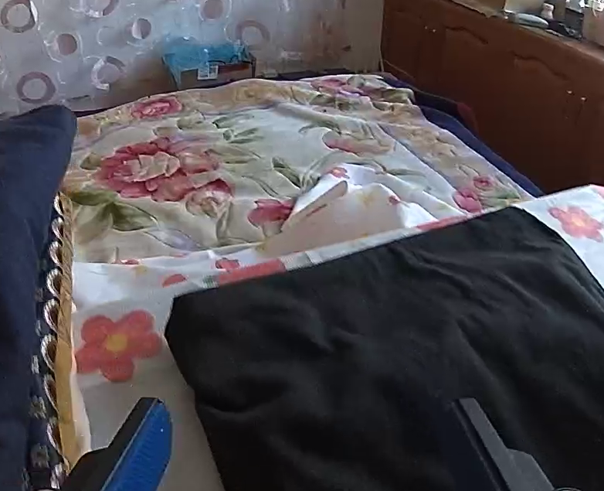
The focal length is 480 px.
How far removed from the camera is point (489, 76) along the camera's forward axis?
1.585 metres

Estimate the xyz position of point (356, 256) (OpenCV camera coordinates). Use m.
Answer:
(0.034, 0.007, 0.301)

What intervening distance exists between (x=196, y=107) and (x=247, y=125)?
0.186 m

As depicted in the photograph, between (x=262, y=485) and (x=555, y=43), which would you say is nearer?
(x=262, y=485)

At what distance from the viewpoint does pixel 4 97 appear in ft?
5.162

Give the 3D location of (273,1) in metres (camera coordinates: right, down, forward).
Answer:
(-0.121, -1.016, 1.806)

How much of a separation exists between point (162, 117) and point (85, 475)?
3.765ft

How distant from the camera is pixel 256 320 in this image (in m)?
0.253

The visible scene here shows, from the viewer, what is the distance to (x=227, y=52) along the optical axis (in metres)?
1.769

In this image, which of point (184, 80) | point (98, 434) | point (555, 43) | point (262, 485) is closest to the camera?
point (262, 485)

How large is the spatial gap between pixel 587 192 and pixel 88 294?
1.921 feet

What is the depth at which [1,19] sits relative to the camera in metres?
1.400

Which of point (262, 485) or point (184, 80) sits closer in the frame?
point (262, 485)

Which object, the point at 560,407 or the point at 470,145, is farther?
the point at 470,145

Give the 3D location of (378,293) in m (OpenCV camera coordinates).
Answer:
(0.045, 0.028, 0.277)

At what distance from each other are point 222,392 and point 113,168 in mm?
815

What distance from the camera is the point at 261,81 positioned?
127.9 cm

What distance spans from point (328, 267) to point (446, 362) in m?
0.093

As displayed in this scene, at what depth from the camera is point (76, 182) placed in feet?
2.898

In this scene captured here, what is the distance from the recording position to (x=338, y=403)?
21.5 cm

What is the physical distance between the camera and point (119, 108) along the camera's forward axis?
1.172m

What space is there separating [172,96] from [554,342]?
3.921ft

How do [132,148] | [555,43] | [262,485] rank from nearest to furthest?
[262,485] < [132,148] < [555,43]
